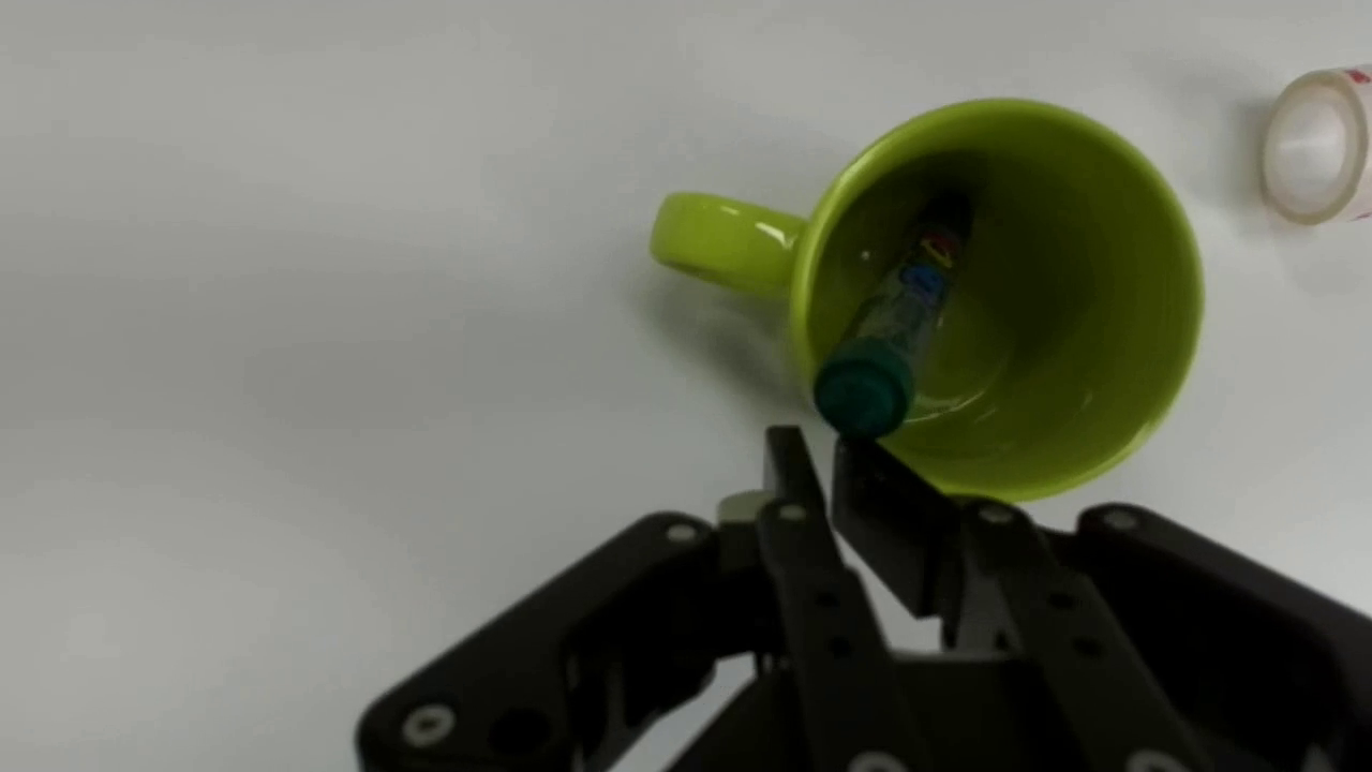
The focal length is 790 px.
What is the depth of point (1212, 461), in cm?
25.6
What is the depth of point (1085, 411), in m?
0.188
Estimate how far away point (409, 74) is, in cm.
25.6
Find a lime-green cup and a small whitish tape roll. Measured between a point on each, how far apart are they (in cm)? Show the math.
Lime-green cup: at (1116, 322), depth ≈ 18.8 cm
Small whitish tape roll: at (1313, 150), depth ≈ 22.6 cm
Gap in the image plane ≈ 9.3 cm
Depth gap = 22.6 - 18.8 = 3.8 cm
Distance = √(gap in the image plane² + depth gap²) = √(9.3² + 3.8²) = 10.0 cm
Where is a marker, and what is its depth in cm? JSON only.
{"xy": [911, 295], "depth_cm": 18.1}
